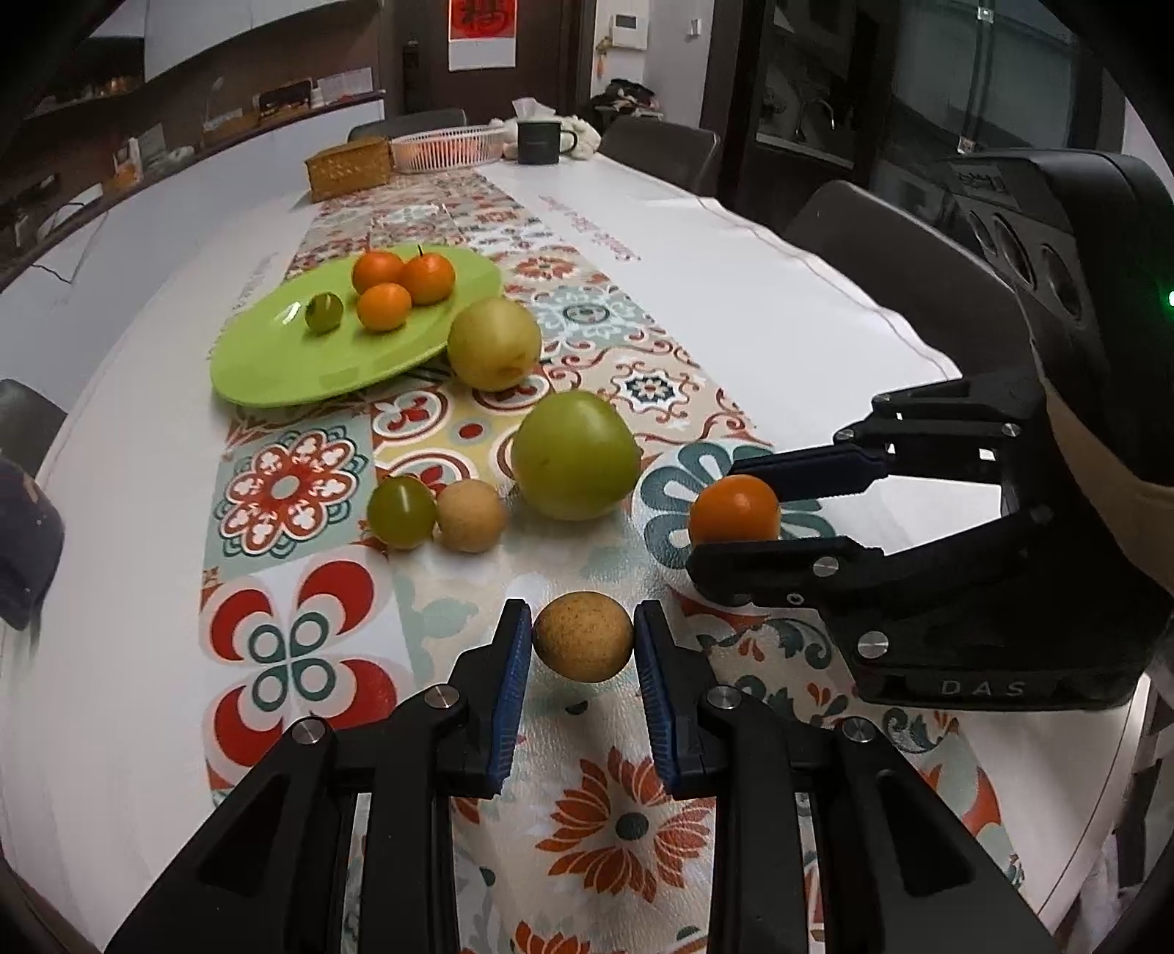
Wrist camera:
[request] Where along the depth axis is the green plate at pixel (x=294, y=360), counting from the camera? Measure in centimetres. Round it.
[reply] 25 cm
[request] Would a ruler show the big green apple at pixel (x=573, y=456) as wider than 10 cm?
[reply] No
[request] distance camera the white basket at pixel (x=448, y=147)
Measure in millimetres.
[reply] 655 mm
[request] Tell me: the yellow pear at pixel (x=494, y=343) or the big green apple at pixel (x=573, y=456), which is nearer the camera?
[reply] The big green apple
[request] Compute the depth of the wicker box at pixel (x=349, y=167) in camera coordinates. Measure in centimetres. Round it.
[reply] 58 cm
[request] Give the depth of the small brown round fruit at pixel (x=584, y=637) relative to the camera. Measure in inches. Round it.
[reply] 4 in
